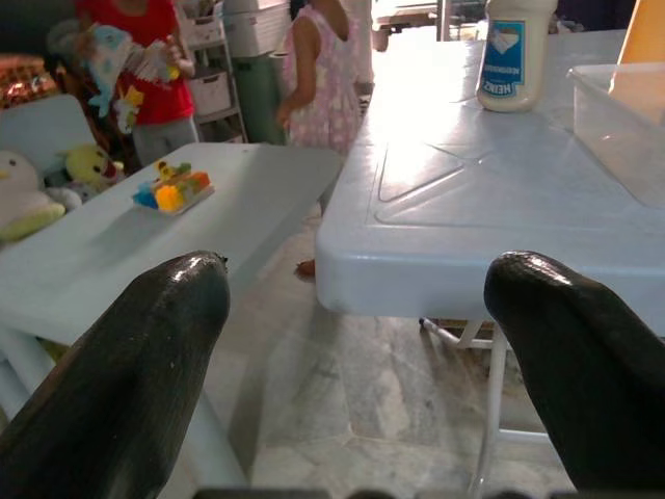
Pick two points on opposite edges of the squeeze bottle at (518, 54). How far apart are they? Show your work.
Physical size ~ 5.4 cm
Opposite edges: (484, 50), (545, 58)
Size in pixels = sqrt((545 - 484)**2 + (58 - 50)**2) = 62 px
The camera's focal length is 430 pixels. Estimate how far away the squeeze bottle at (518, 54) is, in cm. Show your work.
Depth = focal length * physical size / size in pixels = 430 * 5.4 / 62 = 37.5 cm
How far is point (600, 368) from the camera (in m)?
0.066
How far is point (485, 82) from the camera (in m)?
0.408
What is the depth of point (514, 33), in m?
0.369
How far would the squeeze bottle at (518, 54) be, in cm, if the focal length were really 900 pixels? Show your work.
Depth = focal length * physical size / size in pixels = 900 * 5.4 / 62 = 78.4 cm
